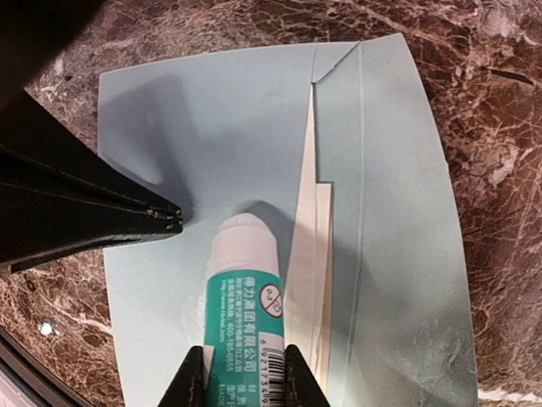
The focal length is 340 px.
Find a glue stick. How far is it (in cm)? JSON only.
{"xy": [244, 344], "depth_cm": 7.8}
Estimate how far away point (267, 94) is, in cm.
11.2
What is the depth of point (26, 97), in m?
0.072
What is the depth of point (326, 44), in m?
0.104
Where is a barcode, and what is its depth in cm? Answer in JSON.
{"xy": [272, 344], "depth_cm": 8.0}
